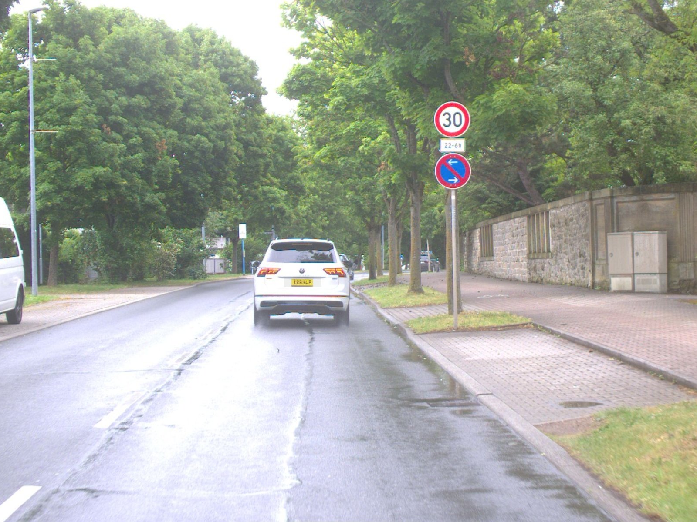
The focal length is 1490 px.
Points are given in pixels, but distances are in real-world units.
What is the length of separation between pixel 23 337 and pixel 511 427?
1353 cm

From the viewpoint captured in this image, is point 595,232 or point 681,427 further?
point 595,232

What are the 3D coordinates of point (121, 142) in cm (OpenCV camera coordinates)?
(-769, -401, 5050)

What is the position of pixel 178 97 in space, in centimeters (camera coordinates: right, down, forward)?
(-614, -589, 5393)

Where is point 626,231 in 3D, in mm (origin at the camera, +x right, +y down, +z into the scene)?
(6617, -707, 35695)

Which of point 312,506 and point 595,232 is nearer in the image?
point 312,506

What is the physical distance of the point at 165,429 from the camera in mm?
12311

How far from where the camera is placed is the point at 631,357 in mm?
17608

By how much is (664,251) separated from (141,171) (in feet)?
73.4

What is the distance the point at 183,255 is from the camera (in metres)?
68.7

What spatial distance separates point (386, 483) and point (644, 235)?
2658cm

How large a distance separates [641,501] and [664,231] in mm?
27020

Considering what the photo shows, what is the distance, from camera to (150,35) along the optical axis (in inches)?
2104

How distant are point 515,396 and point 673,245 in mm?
21097

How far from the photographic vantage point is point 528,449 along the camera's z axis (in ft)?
36.4

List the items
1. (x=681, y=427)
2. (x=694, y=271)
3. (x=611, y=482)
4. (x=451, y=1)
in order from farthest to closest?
(x=694, y=271)
(x=451, y=1)
(x=681, y=427)
(x=611, y=482)

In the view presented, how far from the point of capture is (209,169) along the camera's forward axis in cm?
6317

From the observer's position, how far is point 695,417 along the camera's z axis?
11810 mm

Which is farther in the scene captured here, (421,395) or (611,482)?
(421,395)

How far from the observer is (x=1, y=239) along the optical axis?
26251 millimetres

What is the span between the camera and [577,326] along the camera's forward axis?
22.2m

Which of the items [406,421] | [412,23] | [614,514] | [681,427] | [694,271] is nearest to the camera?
[614,514]

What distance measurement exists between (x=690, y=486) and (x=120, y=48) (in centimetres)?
4584
